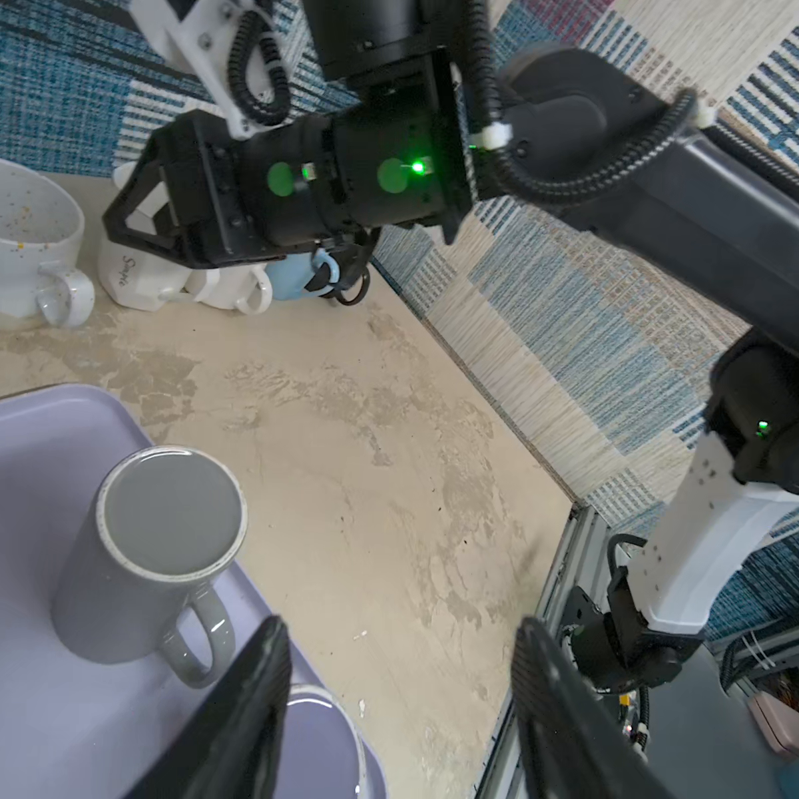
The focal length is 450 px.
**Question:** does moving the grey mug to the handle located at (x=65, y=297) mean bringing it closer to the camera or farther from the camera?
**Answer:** farther

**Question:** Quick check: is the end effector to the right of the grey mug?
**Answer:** yes

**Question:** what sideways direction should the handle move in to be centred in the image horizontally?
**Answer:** right

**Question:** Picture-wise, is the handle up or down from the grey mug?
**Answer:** up

